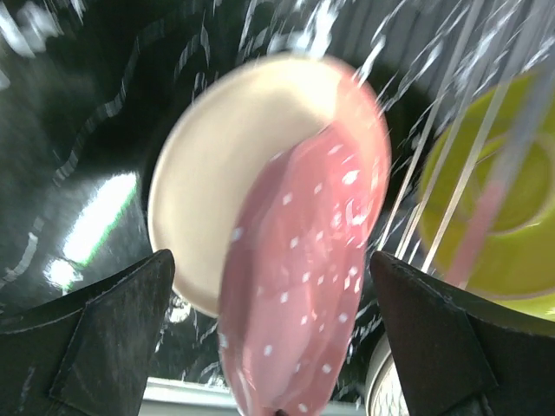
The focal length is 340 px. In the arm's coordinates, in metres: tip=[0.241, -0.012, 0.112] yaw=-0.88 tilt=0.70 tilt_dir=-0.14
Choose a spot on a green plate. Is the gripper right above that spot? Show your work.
Green plate: at (511, 216)
Spot straight below the gripper: (266, 248)
Error right in the image: about 0.186 m
Error up in the image: about -0.019 m (as if seen from straight overhead; perspective puts the point's pixel above the landing spot)
Image right, in the arm's axes = (cos(yaw), sin(yaw)) = (cos(-0.88), sin(-0.88)) = (0.637, -0.771)
Image up, in the arm's axes = (-sin(yaw), cos(yaw)) = (0.771, 0.637)
Move = error right * image right + error up * image up = 0.186 * (0.637, -0.771) + (-0.019) * (0.771, 0.637) = (0.104, -0.156) m
New position = tip + move = (0.241, -0.012) + (0.104, -0.156) = (0.345, -0.168) m
Distance to move = sqrt(0.104^2 + (-0.156)^2) = 0.187 m
Lined up (within 0.02 m)? 0.187 >= 0.02, so no
